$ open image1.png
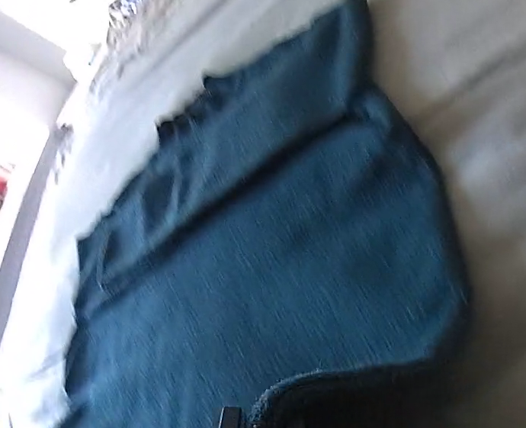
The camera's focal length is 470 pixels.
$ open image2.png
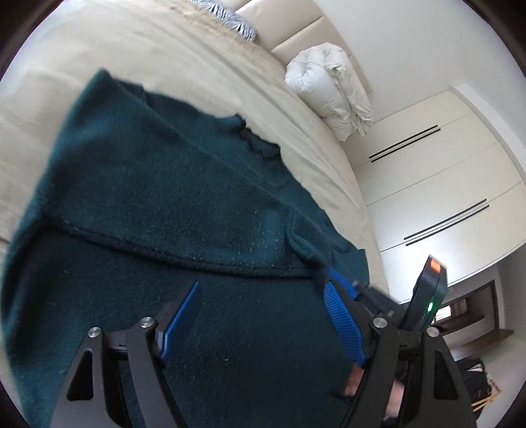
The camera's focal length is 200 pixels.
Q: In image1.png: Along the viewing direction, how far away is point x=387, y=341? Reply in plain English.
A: It's roughly 230mm from the lens.
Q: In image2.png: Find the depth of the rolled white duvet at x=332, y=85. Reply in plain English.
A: I'd say 877mm.
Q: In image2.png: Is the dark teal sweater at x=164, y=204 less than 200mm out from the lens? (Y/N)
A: Y.
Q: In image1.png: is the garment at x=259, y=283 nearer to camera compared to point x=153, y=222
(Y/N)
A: Y.
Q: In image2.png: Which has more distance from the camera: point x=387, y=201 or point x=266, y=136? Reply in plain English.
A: The farther one is point x=387, y=201.
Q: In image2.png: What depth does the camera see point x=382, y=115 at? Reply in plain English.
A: I'd say 1683mm.
